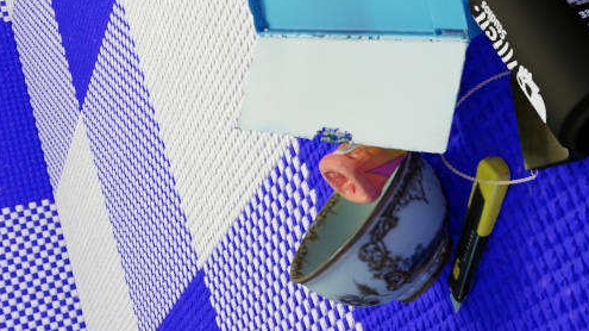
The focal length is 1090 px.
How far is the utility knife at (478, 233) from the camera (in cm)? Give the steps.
Edge pixels: (498, 156), (457, 309)
Physical size across the line of sight ≈ 13.3 cm
Size in the image = √((498 - 457)² + (309 - 156)²) = 158 px
Depth = focal length × physical size / size in the image = 1090 × 13.3 / 158 = 91.8 cm
